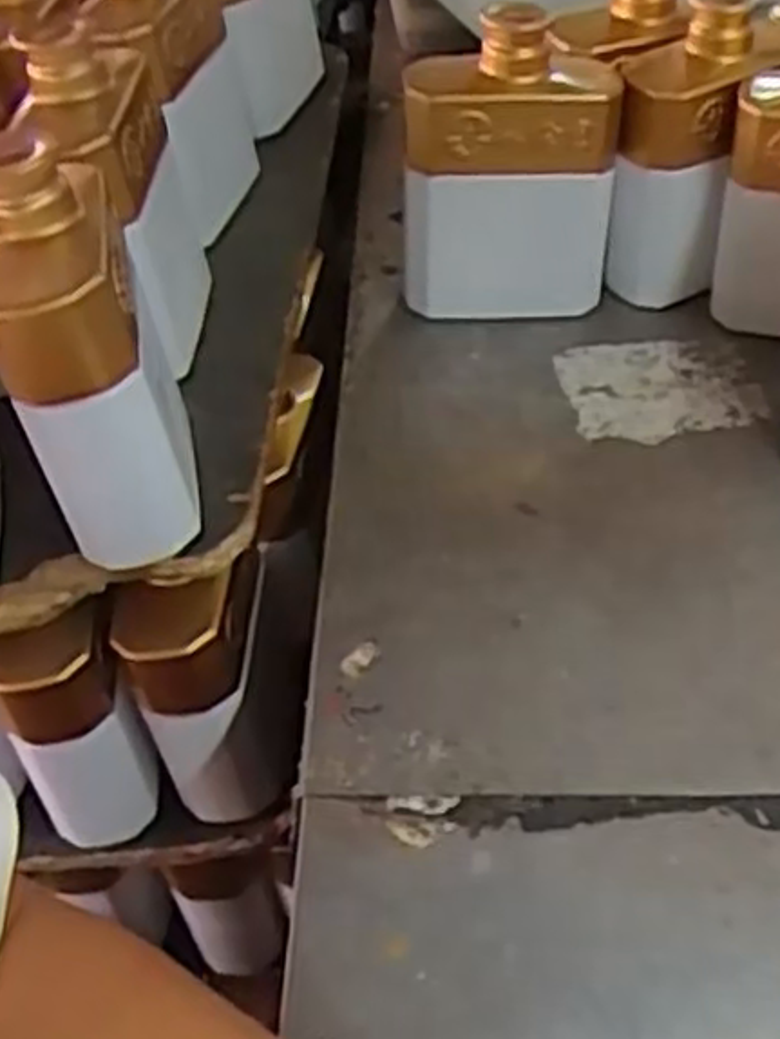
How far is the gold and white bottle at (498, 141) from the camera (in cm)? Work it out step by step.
Edge pixels: (510, 1), (510, 320)
Real span: about 18.1 cm
Span in pixels = 320 - 1 = 319 px
Focal length: about 1190 px
Depth = focal length * real span / span in pixels = 1190 * 18.1 / 319 = 67.5 cm
